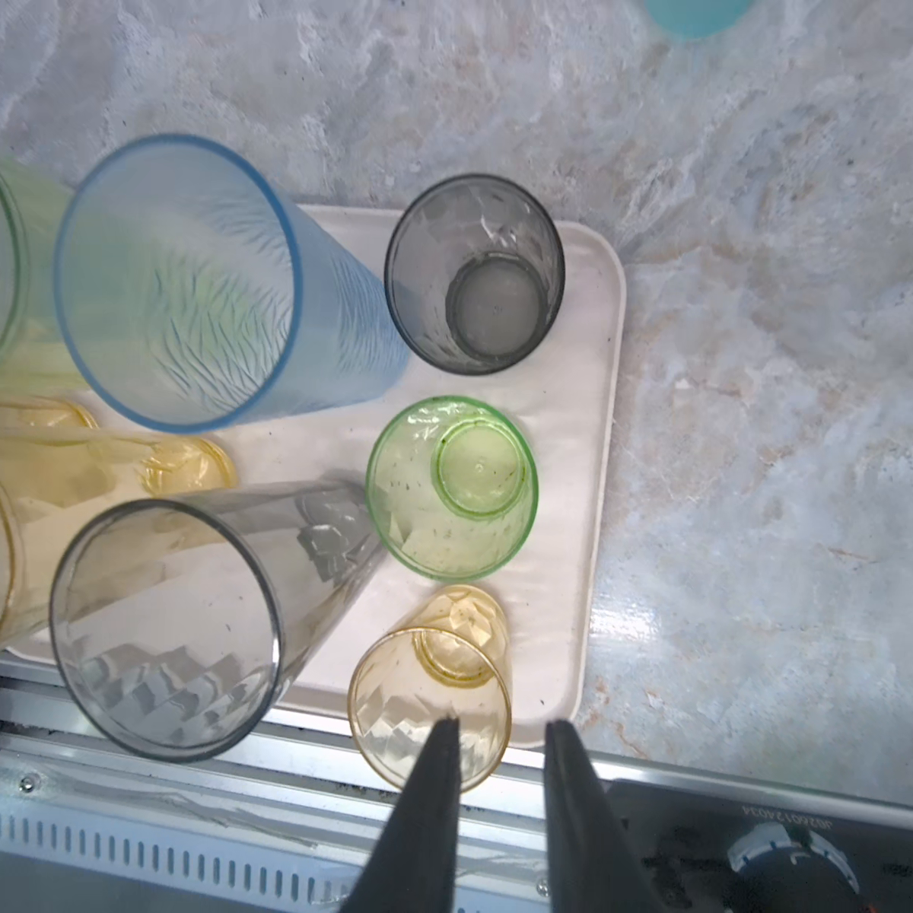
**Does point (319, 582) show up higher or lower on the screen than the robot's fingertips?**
higher

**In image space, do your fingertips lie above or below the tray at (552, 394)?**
below

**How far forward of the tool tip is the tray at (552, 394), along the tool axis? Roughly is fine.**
21 cm

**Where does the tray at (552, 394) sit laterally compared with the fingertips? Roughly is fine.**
right 2 cm

